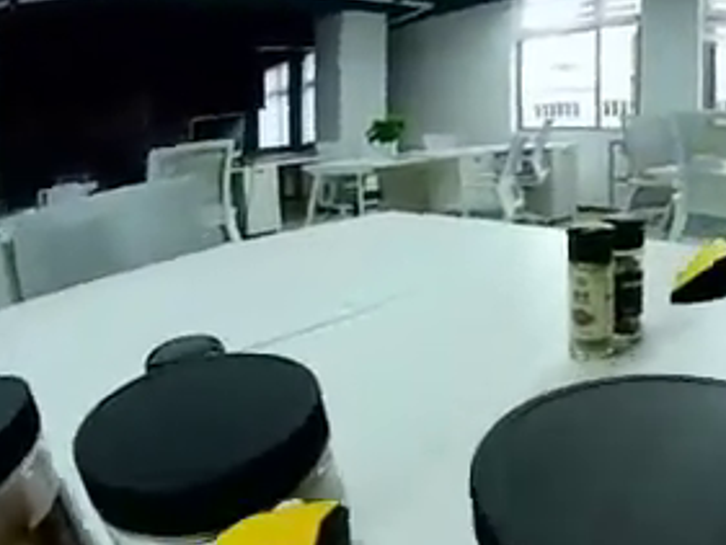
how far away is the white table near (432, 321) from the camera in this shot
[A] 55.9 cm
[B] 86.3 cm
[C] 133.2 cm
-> A
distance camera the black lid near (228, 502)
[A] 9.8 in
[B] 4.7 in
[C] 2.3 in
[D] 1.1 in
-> B
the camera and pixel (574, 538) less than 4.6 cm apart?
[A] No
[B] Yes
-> A
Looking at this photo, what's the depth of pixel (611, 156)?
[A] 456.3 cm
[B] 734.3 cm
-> A
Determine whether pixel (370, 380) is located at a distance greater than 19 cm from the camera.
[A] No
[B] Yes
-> B
